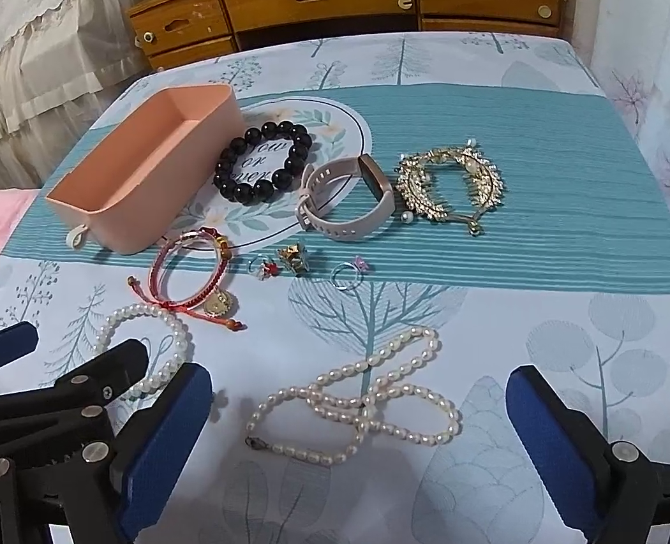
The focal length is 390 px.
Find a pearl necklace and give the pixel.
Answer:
(360,409)

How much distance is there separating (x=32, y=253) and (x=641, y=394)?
0.521 meters

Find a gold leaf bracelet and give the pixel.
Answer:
(446, 189)

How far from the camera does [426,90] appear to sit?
0.338m

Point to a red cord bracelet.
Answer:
(194, 278)

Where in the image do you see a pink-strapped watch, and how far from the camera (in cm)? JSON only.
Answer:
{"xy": [348, 198], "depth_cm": 26.8}

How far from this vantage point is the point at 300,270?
23.7 centimetres

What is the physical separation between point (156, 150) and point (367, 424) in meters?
0.347

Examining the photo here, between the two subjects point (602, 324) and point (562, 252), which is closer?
point (602, 324)

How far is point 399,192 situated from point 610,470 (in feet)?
0.729

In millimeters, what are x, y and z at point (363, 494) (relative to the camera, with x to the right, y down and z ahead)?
(12, 101, 158)

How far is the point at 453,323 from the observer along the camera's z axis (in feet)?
0.654

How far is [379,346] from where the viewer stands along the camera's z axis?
20.1 centimetres

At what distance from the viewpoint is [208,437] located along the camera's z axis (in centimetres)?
18.7

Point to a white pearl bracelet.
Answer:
[150,345]

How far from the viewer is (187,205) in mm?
304

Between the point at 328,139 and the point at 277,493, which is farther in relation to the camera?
the point at 328,139

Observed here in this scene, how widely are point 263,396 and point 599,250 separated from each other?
8.51 inches

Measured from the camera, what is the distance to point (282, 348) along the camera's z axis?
211 mm

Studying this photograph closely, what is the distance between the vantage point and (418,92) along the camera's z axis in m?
0.337

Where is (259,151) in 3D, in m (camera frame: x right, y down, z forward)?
(-0.066, -0.104, 0.325)

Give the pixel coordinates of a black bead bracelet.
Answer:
[265,163]

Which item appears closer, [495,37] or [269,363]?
[269,363]
